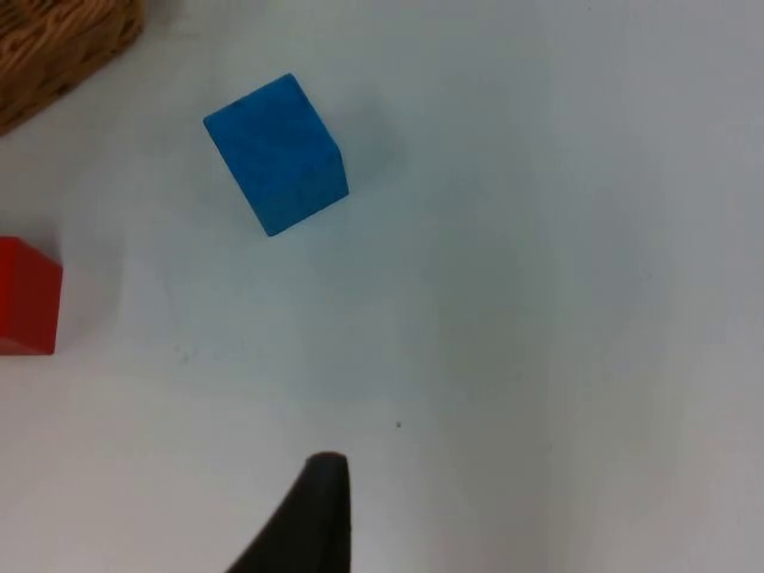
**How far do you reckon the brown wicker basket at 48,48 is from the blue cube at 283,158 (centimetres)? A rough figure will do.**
13 centimetres

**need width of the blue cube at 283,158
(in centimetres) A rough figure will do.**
5 centimetres

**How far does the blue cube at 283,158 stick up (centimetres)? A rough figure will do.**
5 centimetres

